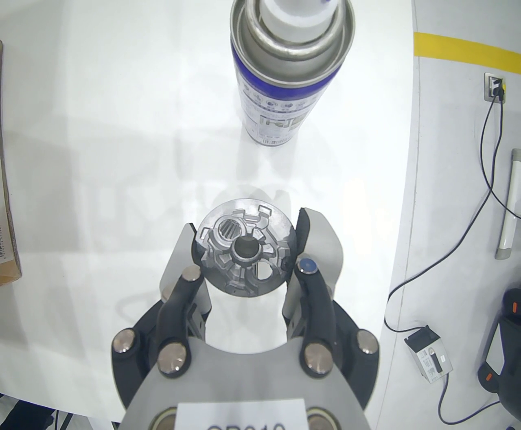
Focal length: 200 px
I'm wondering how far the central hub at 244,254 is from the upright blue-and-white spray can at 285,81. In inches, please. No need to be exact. 3 in
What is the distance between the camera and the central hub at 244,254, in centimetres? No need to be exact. 10 cm
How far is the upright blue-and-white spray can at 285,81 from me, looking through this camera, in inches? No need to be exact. 3 in
